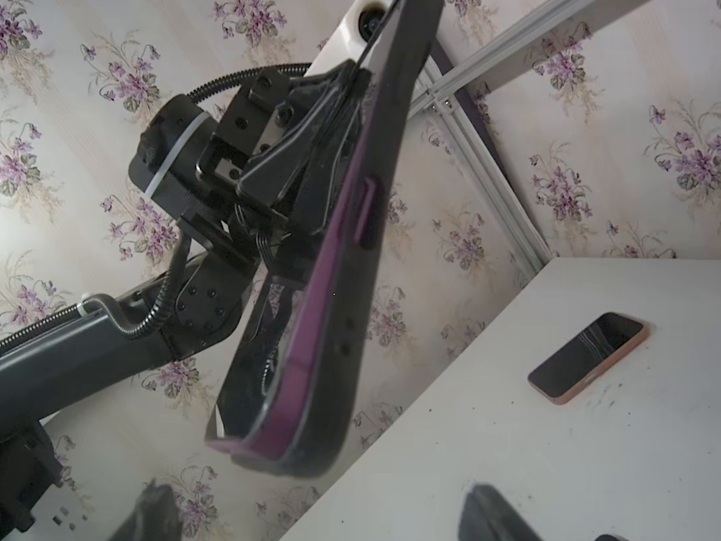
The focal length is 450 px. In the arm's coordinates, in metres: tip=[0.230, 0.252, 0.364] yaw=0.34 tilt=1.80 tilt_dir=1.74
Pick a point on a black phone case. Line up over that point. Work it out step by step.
Black phone case: at (325, 432)
Where the gripper would land: (312, 506)
Error right in the image ≈ 0.012 m
Error up in the image ≈ -0.001 m
Image right, in the arm's axes = (cos(yaw), sin(yaw)) = (cos(0.34), sin(0.34)) = (0.943, 0.333)
Image up, in the arm's axes = (-sin(yaw), cos(yaw)) = (-0.333, 0.943)
Move = error right × image right + error up × image up = 0.012 × (0.943, 0.333) + (-0.001) × (-0.333, 0.943) = (0.012, 0.003) m
Target = tip + move = (0.230, 0.252) + (0.012, 0.003) = (0.242, 0.255) m
Distance to move = √(0.012² + 0.003²) = 0.012 m
Lined up already (within 0.02 m)? 0.012 < 0.02, so yes
